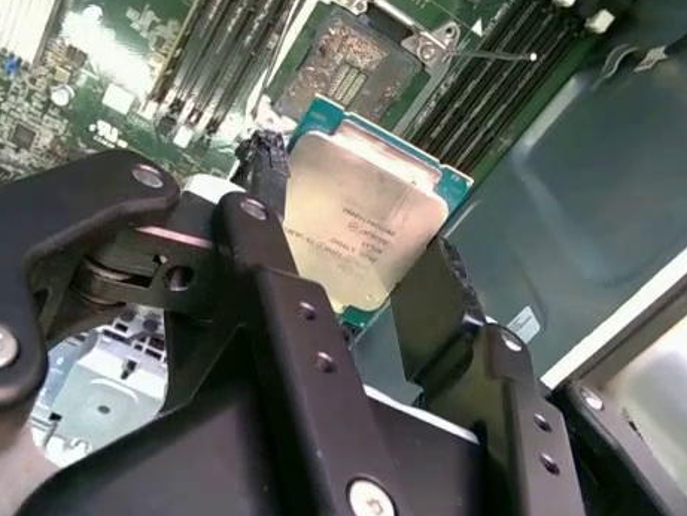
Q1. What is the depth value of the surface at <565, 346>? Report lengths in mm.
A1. 206

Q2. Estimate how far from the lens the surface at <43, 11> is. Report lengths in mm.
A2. 266

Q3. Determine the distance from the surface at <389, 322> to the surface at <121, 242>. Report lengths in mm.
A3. 261

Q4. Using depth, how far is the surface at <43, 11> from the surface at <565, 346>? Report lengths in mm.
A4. 267

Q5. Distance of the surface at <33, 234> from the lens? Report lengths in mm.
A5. 78

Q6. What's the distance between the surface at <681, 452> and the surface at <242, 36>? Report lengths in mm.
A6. 344

